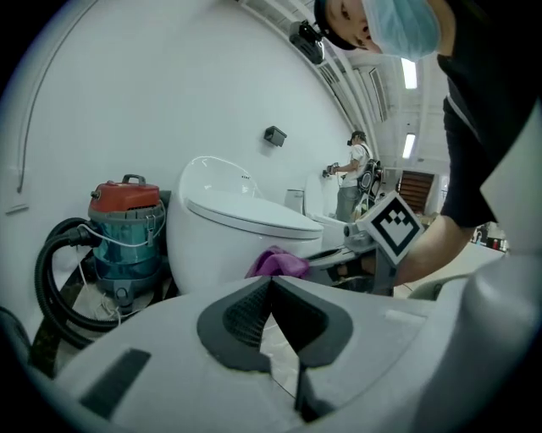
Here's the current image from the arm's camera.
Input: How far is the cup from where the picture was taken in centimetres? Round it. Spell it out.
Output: not in frame
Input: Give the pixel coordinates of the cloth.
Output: x=277, y=262
